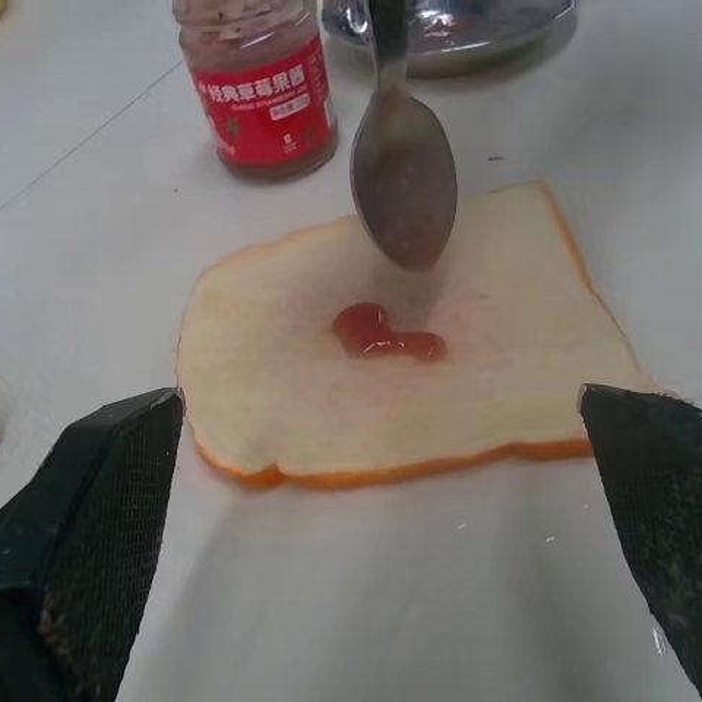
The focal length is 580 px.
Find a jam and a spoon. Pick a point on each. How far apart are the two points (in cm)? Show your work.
Jam: pixel (361, 329), depth: about 17.7 cm
Spoon: pixel (404, 189), depth: about 14.2 cm
Offset in the image plane: about 3.4 cm
Depth offset = 17.7 - 14.2 = 3.5 cm
Straight-line distance = sqrt(offset in the image plane^2 + depth offset^2) = sqrt(3.4^2 + 3.5^2) = 4.9 cm
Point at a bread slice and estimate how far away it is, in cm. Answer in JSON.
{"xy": [284, 408], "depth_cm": 16.4}
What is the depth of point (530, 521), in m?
0.141
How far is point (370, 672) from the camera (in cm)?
12.6
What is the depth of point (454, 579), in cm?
13.6
